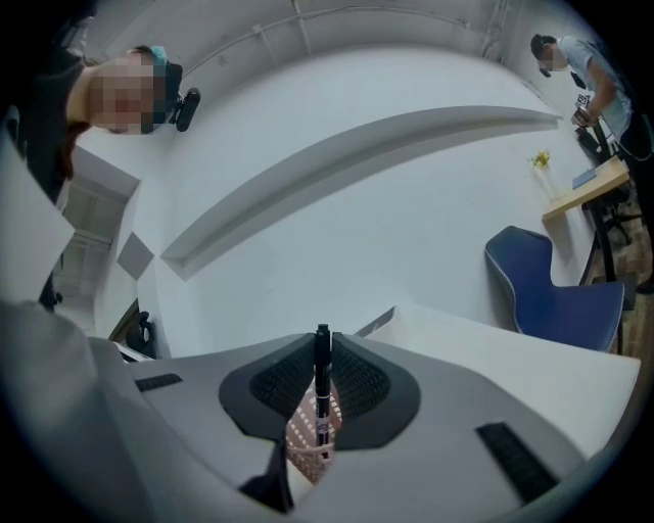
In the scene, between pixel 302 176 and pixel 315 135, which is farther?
pixel 302 176

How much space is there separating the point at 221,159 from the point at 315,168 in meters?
0.535

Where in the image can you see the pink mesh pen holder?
(308,442)

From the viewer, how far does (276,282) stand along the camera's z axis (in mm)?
661

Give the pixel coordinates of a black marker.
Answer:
[324,383]

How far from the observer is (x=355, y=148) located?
2.181 feet

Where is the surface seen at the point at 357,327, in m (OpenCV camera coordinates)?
(0.117, 0.273, 0.570)

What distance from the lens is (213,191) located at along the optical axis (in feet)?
2.046

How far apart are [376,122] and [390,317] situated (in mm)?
782

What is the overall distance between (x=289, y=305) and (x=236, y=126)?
3.722ft

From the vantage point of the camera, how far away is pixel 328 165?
2.342 feet

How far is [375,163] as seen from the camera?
682mm

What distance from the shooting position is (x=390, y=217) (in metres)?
0.624

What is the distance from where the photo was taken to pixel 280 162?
58.0 cm

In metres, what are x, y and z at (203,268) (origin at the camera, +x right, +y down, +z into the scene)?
(-0.719, 0.058, 0.759)

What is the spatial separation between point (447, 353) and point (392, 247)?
0.462 metres

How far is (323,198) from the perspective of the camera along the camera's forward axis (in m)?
0.692

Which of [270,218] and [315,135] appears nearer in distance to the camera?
[315,135]

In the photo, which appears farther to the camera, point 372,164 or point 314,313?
point 372,164
